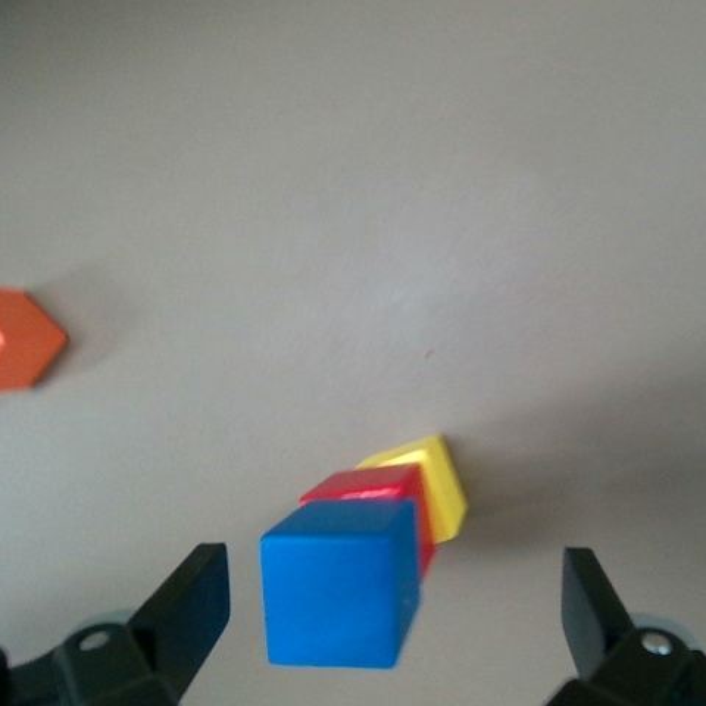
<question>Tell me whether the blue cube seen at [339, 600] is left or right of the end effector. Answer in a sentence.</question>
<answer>The lateral correction needed for the blue cube seen at [339, 600] is to the left.</answer>
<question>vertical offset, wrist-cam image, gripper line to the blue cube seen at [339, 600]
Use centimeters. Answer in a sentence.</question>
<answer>For the arm to point straight at the blue cube seen at [339, 600], its up/down shift in the gripper's own frame is 3.2 cm down.</answer>
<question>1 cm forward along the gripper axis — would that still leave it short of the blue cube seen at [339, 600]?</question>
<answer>yes</answer>
